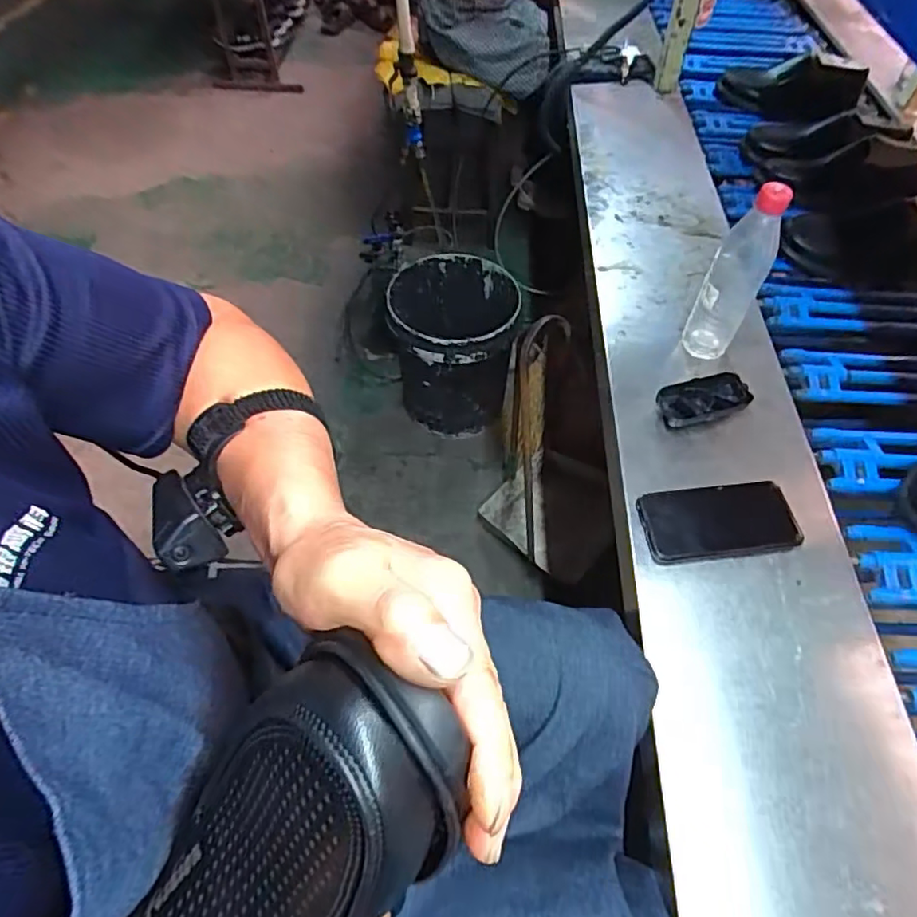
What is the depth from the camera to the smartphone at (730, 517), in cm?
61.3
